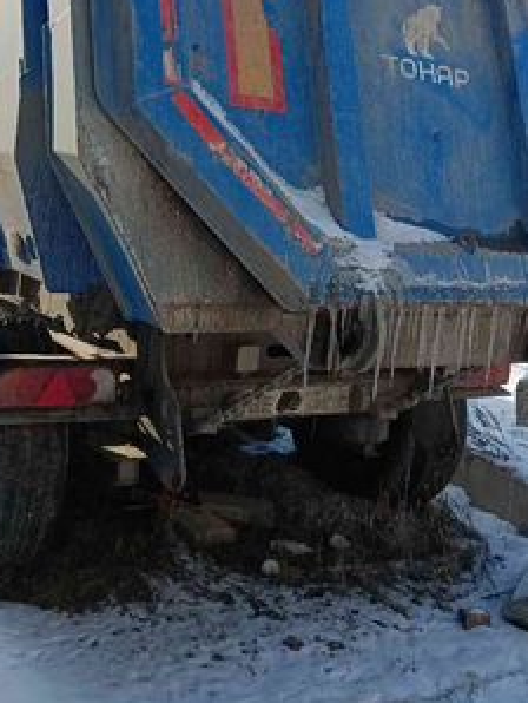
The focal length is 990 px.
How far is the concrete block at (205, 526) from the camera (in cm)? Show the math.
Endpoints: (177, 510), (228, 545)
True size ≈ 25.7 cm
Size in pixels = √((228 − 177)² + (545 − 510)²) = 62 px
Distance = focal length × true size ÷ size in pixels = 990 × 25.7 ÷ 62 = 410.4 cm
